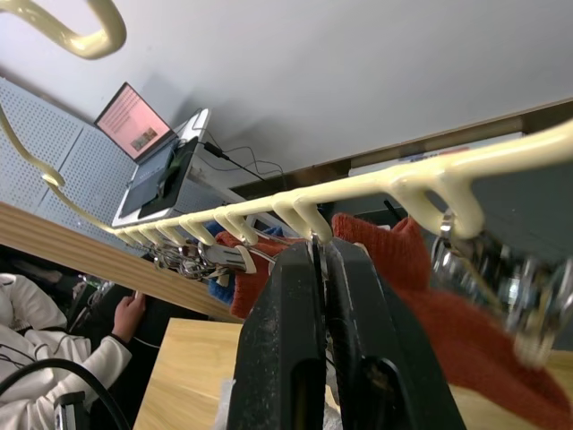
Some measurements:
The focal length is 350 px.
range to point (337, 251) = 8 centimetres
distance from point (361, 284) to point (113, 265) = 62 centimetres
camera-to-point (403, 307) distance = 7 centimetres
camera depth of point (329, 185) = 9 centimetres
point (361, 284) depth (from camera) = 7 centimetres
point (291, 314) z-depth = 7 centimetres
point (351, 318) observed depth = 7 centimetres
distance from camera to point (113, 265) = 60 centimetres
